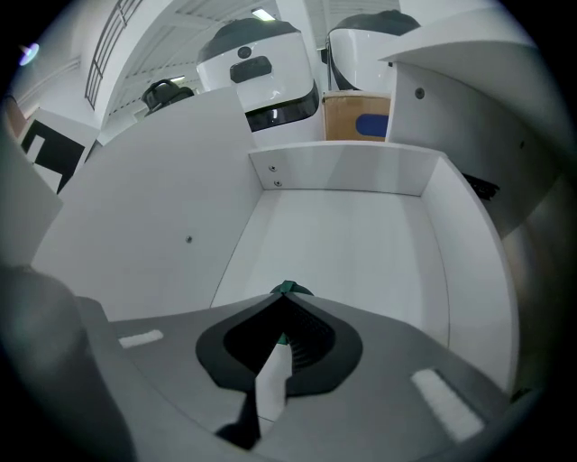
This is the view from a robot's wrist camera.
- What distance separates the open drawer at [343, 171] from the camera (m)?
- 0.186 m
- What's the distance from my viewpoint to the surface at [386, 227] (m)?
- 0.160 m
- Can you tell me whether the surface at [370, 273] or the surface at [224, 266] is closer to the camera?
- the surface at [370, 273]
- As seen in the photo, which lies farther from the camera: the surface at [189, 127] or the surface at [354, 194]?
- the surface at [354, 194]
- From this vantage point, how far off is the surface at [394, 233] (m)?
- 0.153 m
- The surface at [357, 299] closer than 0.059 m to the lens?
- no
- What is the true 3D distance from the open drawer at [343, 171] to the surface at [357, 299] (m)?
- 0.170 m
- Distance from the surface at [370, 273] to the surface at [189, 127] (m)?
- 0.249 m
